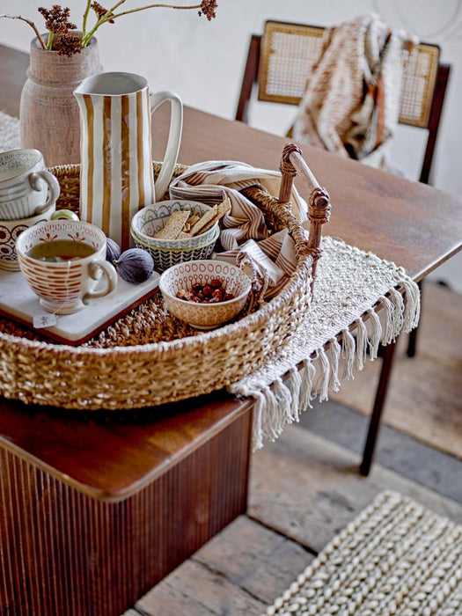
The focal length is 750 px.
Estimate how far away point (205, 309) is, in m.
0.782
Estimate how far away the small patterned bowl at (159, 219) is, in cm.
87.4
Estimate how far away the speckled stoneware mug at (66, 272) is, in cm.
73.5
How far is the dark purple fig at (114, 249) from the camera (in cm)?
82.8
